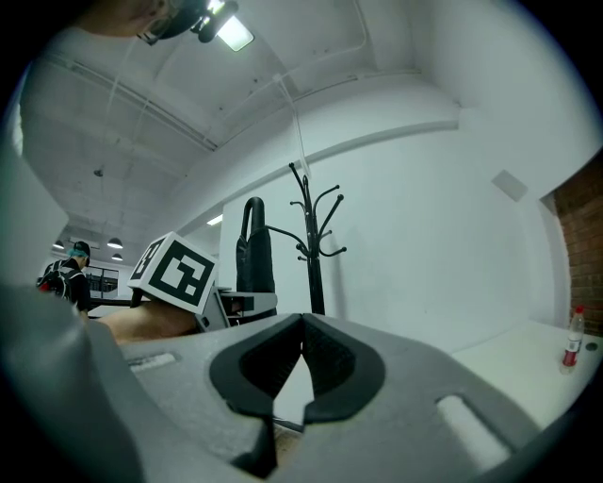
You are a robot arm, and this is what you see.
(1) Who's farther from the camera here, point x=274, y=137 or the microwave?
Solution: no microwave in this image
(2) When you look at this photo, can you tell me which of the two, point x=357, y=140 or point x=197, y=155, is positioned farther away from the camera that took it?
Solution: point x=197, y=155
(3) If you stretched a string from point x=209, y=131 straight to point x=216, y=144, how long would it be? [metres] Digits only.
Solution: 0.28
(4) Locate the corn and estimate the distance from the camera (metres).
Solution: corn not found
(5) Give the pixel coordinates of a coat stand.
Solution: x=309, y=247
